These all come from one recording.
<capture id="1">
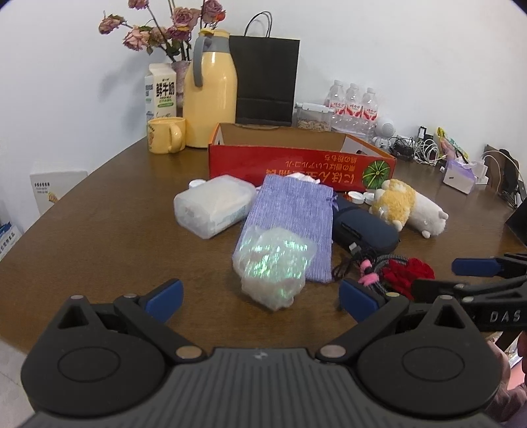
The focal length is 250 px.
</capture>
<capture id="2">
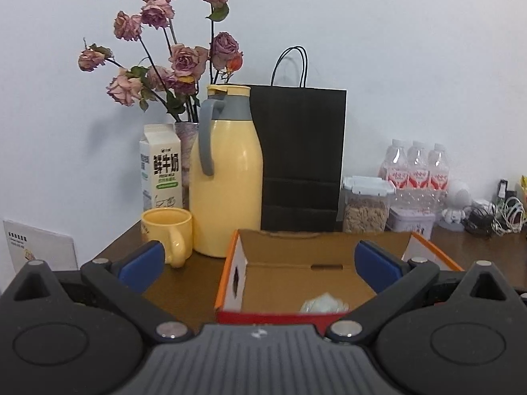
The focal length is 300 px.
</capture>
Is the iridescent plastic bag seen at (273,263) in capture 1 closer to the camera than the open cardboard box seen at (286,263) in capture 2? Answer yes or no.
yes

